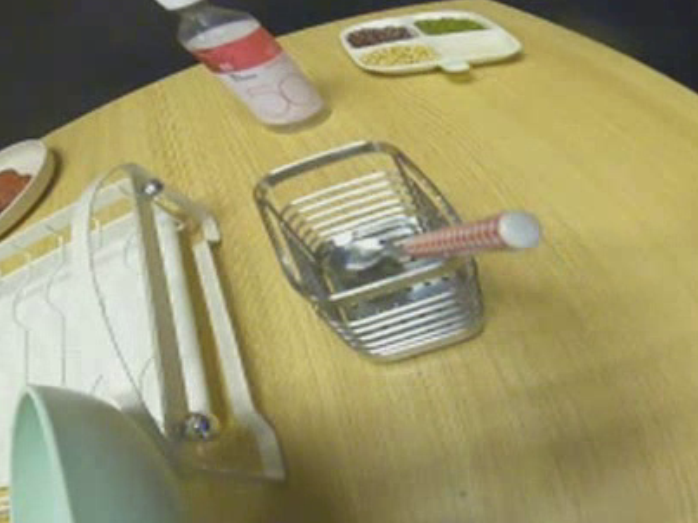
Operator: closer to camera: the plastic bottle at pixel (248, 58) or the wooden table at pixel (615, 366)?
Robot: wooden table
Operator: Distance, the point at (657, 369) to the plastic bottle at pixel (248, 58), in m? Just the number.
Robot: 0.34
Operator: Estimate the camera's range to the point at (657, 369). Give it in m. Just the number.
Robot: 0.27
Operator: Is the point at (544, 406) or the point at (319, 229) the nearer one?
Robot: point at (544, 406)
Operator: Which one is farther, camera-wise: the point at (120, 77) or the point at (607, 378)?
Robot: point at (120, 77)
